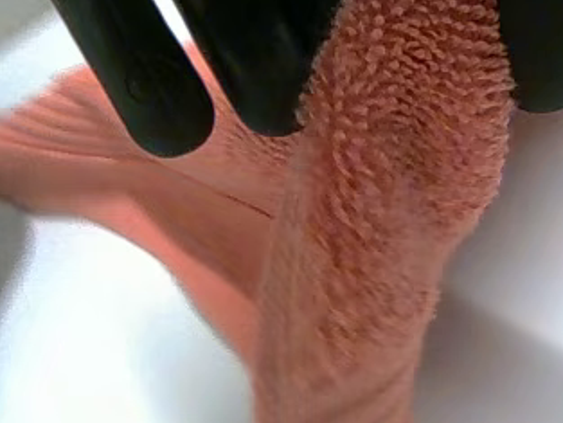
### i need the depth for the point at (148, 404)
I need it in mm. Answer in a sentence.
The point at (148, 404) appears at a camera distance of 235 millimeters.

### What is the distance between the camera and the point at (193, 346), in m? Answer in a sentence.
The point at (193, 346) has a depth from the camera of 0.24 meters.

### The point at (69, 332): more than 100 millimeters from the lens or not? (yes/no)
yes

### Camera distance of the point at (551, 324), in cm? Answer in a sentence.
The z-distance from the camera to the point at (551, 324) is 18 centimeters.

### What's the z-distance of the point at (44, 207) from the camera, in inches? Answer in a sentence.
The point at (44, 207) has a depth from the camera of 14 inches.

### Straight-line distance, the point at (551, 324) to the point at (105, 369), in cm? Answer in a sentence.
The direct distance between the point at (551, 324) and the point at (105, 369) works out to 15 centimeters.

